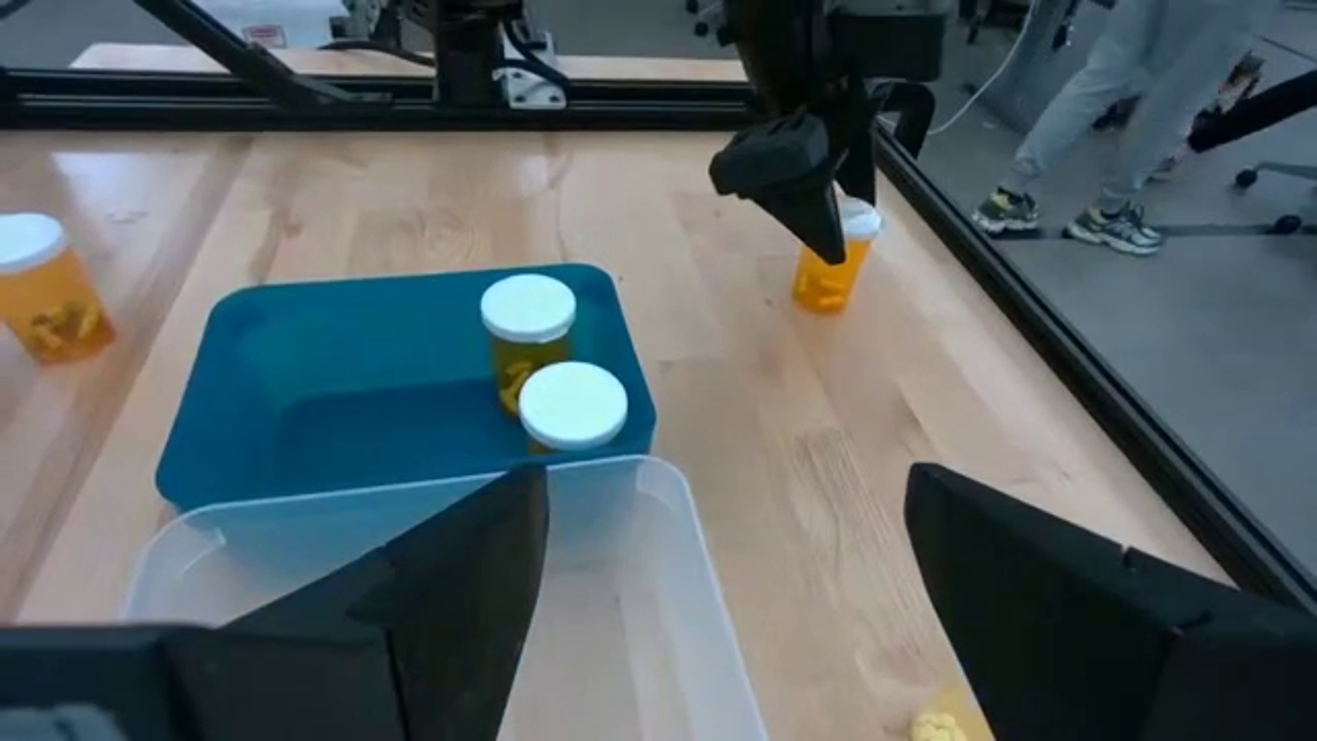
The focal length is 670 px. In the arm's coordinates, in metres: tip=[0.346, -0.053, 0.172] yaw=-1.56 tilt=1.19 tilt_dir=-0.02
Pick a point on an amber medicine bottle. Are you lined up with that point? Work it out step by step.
Amber medicine bottle: at (828, 276)
Where the gripper would land, going straight down: below the image
Error right in the image ≈ 0.108 m
Error up in the image ≈ 0.294 m
Image right, in the arm's axes = (cos(yaw), sin(yaw)) = (cos(-1.56), sin(-1.56)) = (0.011, -1.000)
Image up, in the arm's axes = (-sin(yaw), cos(yaw)) = (1.000, 0.011)
Move = error right × image right + error up × image up = 0.108 × (0.011, -1.000) + 0.294 × (1.000, 0.011) = (0.295, -0.105) m
New position = tip + move = (0.346, -0.053) + (0.295, -0.105) = (0.641, -0.158) m
Length of the move = √(0.295² + (-0.105)²) = 0.313 m
Lined up (within 0.02 m)? 0.313 ≥ 0.02, so no
